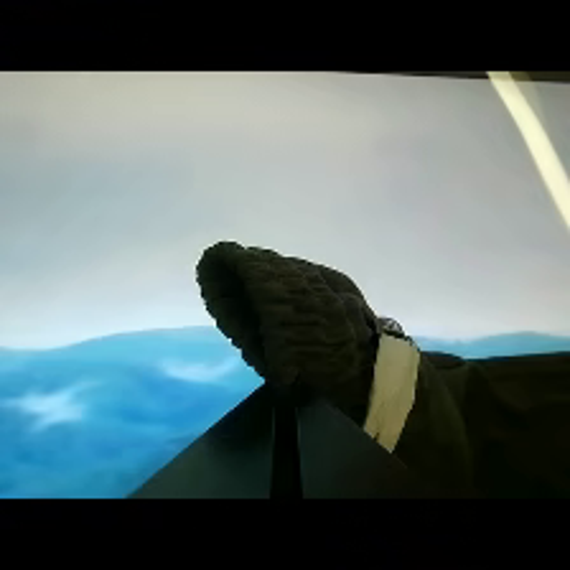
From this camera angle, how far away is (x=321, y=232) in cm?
53.7

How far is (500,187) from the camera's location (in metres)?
0.586

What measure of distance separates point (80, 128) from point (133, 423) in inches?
12.91

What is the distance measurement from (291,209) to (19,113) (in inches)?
11.66

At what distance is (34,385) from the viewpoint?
0.431 metres

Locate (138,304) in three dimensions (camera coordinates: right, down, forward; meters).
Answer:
(-0.100, 0.007, 0.479)

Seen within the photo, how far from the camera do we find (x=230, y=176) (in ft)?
1.885

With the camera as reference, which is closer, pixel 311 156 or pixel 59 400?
pixel 59 400

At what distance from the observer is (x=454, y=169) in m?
0.598

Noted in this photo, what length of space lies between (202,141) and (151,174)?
67 millimetres

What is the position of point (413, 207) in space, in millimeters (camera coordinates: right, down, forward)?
(135, -81, 563)

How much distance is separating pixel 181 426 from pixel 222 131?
0.322m

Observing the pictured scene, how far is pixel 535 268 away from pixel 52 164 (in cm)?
44.5

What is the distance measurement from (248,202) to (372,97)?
0.213 m

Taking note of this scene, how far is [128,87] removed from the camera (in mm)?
649

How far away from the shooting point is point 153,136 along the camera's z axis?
0.604 metres

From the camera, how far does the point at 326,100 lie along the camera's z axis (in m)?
0.655

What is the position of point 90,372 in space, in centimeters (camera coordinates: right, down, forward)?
(-12.7, 5.6, 44.0)

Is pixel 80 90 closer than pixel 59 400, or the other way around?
pixel 59 400

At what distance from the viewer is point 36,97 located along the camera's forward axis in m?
0.629

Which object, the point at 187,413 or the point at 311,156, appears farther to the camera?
the point at 311,156
